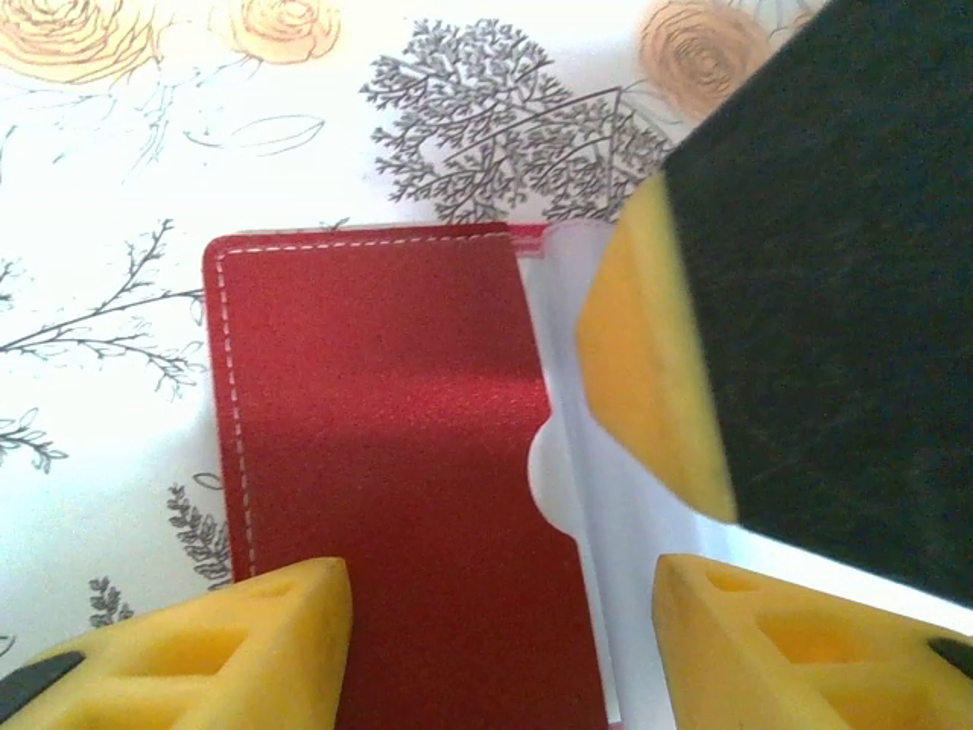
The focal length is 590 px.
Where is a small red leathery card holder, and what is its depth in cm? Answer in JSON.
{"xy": [380, 387], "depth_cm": 11.0}
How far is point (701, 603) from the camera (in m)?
0.073
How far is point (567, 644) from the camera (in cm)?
10.5
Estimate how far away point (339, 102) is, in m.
0.127
